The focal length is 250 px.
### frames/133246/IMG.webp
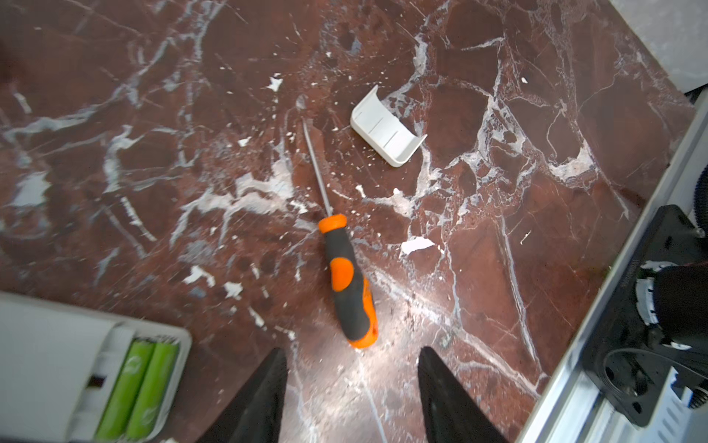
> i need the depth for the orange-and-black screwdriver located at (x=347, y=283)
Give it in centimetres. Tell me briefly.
15.4 centimeters from the camera.
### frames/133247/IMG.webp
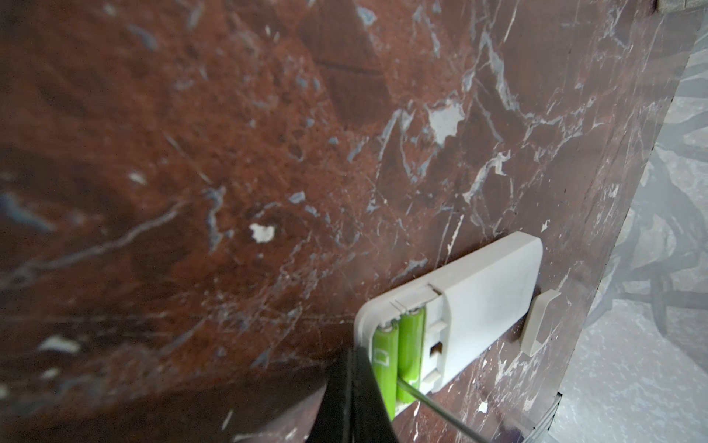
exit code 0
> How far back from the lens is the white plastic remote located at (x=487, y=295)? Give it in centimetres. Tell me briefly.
Somewhere near 12.6 centimeters.
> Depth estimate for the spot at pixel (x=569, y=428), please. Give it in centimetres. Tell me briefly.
I'd say 51.2 centimeters.
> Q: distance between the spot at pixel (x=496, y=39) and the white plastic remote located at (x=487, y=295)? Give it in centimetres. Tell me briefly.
It's about 10.8 centimeters.
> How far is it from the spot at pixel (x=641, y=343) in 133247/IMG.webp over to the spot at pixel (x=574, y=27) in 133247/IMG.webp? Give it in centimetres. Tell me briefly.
Best guess: 58.4 centimeters.
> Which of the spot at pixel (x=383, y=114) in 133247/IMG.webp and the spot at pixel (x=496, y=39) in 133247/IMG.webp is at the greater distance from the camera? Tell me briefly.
That would be the spot at pixel (x=496, y=39) in 133247/IMG.webp.
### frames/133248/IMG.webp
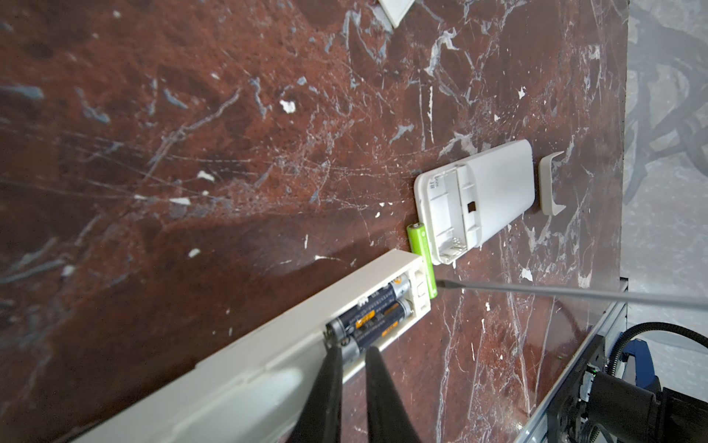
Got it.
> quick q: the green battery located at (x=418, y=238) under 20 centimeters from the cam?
yes
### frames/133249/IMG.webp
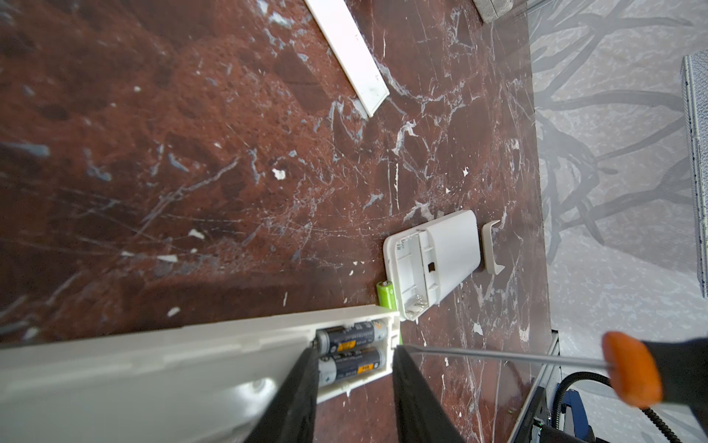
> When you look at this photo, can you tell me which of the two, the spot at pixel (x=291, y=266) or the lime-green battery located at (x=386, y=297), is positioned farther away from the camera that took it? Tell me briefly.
The lime-green battery located at (x=386, y=297), it's more distant.
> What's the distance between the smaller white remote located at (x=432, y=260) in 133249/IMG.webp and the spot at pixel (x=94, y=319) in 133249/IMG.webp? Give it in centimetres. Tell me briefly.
Around 17.0 centimeters.
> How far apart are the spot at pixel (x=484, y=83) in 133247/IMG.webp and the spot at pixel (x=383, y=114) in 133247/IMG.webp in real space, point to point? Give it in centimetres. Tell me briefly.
Approximately 5.8 centimeters.
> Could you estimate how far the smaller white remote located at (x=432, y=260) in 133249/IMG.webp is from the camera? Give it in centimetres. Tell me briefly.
The smaller white remote located at (x=432, y=260) in 133249/IMG.webp sits about 17.8 centimeters away.
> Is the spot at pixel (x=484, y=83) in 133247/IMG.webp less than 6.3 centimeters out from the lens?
no
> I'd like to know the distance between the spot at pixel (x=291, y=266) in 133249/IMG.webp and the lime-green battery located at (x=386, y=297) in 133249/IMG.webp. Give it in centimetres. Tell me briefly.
Around 6.6 centimeters.
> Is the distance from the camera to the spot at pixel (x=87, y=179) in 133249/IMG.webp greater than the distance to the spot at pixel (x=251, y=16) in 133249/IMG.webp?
no
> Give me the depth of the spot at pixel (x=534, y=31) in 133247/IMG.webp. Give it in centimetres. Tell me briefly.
About 11.7 centimeters from the camera.
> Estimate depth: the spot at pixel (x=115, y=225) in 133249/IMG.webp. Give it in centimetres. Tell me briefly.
Approximately 7.7 centimeters.
